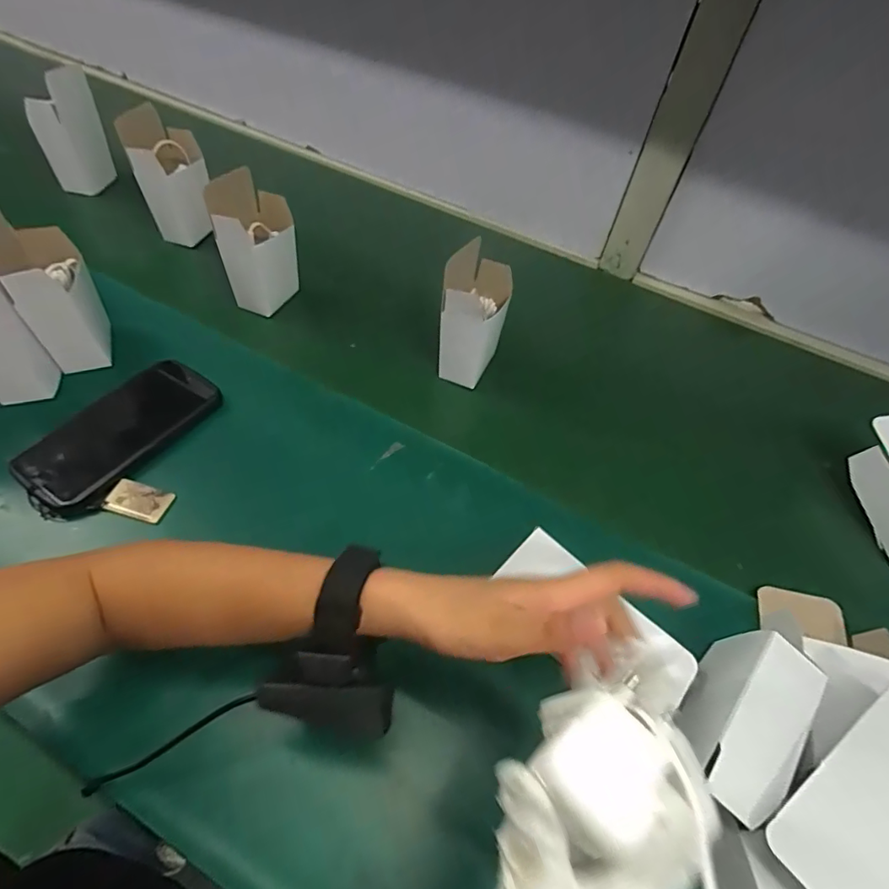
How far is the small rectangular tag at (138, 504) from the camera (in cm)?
42.8
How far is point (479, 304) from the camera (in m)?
0.493
